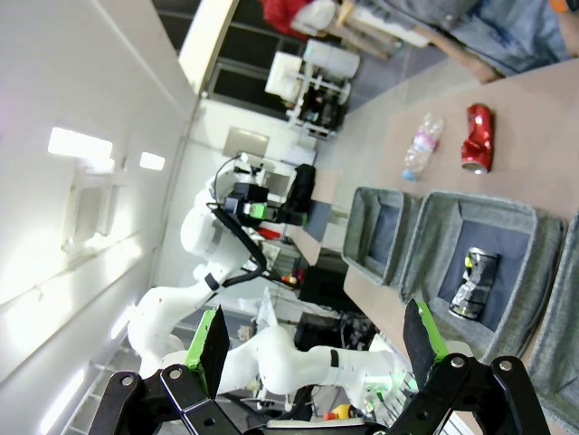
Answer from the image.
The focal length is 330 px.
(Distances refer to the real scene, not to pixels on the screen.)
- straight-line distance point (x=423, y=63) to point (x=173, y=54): 283 centimetres
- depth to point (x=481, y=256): 44 centimetres
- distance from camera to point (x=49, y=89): 161 centimetres
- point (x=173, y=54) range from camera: 349 centimetres
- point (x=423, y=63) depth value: 261 centimetres
